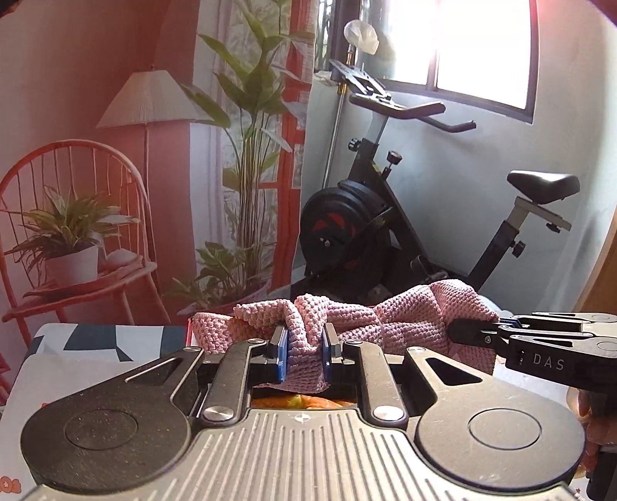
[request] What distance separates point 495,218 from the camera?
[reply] 37.2 in
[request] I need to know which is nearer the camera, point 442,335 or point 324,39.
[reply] point 442,335
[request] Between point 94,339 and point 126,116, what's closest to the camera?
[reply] point 94,339
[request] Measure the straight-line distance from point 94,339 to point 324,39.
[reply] 68.8 in
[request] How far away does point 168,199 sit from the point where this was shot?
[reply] 25.6 in
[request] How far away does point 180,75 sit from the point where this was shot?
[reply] 20.4 in
